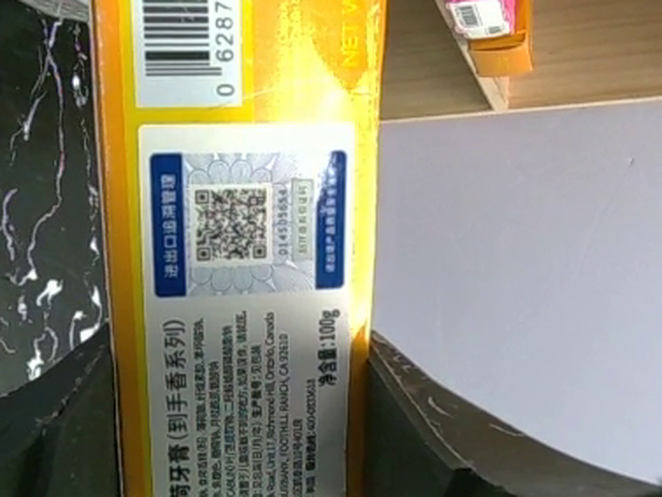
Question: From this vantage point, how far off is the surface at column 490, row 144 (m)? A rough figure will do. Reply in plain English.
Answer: The camera depth at the surface at column 490, row 144 is 0.82 m.

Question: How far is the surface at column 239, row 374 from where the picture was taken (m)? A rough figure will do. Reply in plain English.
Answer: The distance between the camera and the surface at column 239, row 374 comes out to 0.12 m.

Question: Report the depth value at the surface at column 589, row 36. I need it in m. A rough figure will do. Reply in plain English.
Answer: In camera coordinates, the surface at column 589, row 36 has a depth of 0.71 m.

